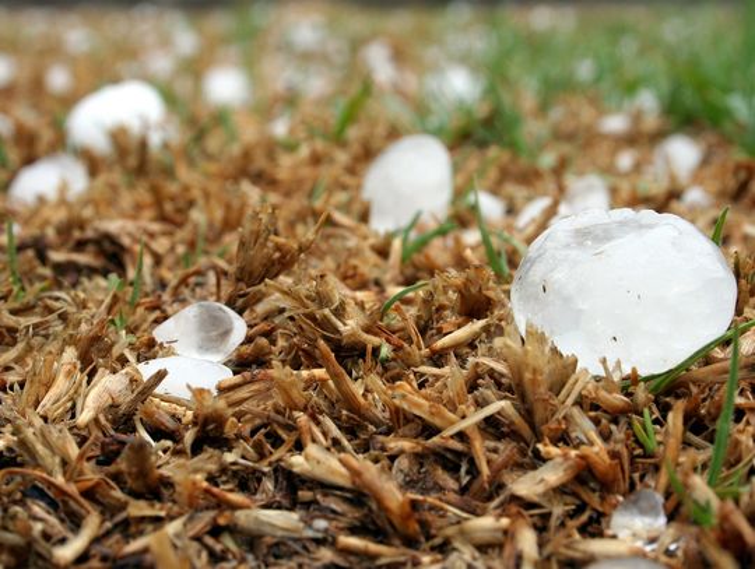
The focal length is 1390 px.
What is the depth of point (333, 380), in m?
0.26
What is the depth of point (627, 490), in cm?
24.4
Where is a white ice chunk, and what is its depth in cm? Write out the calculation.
Pixel: (624, 288)
Endpoints: (515, 283), (736, 297)
Size in the image = sqrt((736 - 515)^2 + (297 - 283)^2) = 221 px
Physical size: about 4.1 cm
Distance = focal length * physical size / size in the image = 1390 * 4.1 / 221 = 25.8 cm
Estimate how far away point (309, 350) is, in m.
0.28
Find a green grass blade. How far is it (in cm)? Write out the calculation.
Pixel: (726, 414)
Endpoints: (713, 487), (738, 327)
Size in the image = sqrt((738 - 713)^2 + (487 - 327)^2) = 162 px
Physical size: about 2.7 cm
Distance = focal length * physical size / size in the image = 1390 * 2.7 / 162 = 23.2 cm
